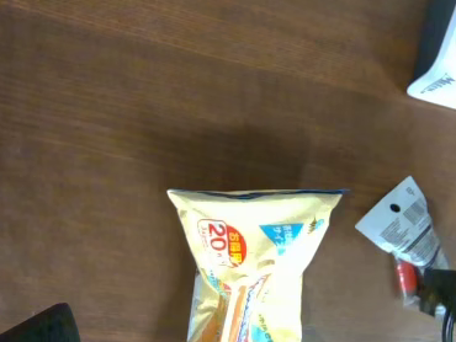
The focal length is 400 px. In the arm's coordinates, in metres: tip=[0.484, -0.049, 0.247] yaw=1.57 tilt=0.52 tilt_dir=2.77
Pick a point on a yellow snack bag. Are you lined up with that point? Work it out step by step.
Yellow snack bag: pixel (255, 230)
Where the gripper would land: (220, 238)
Gap right in the picture ≈ 0.026 m
Gap up in the picture ≈ 0.004 m
Picture right, in the arm's axes = (cos(yaw), sin(yaw)) = (cos(1.57), sin(1.57)) = (0.001, 1.000)
Picture up, in the arm's axes = (-sin(yaw), cos(yaw)) = (-1.000, 0.001)
Move = gap right × picture right + gap up × picture up = 0.026 × (0.001, 1.000) + 0.004 × (-1.000, 0.001) = (-0.004, 0.026) m
New position = tip + move = (0.484, -0.049) + (-0.004, 0.026) = (0.480, -0.023) m
Length of the move = √((-0.004)² + 0.026²) = 0.026 m
Lined up (within 0.02 m)? 0.026 ≥ 0.02, so no
